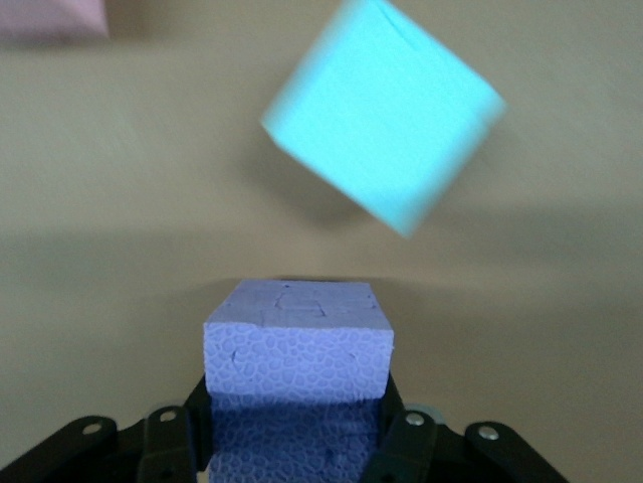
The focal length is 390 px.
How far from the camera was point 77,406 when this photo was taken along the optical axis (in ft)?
0.704

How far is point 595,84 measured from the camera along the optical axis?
18.9cm

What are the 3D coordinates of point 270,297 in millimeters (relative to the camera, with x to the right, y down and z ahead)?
(-22, 21, 162)

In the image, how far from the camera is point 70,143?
191mm

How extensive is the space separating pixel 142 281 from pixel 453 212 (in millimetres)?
165

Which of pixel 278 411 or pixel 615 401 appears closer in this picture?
pixel 278 411

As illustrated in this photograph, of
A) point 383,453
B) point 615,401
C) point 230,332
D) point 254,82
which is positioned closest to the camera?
point 383,453

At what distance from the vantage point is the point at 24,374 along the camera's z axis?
21.1 centimetres

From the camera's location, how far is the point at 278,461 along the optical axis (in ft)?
0.428

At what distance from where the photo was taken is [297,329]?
124 millimetres

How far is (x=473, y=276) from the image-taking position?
204 mm

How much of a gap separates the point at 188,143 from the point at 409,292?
0.136m

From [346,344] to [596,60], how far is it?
0.185 metres

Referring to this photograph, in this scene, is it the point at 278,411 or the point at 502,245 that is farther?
the point at 502,245

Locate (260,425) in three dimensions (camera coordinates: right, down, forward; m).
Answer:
(-0.021, 0.060, 0.129)

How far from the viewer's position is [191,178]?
0.639 ft

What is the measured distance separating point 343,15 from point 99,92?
123mm
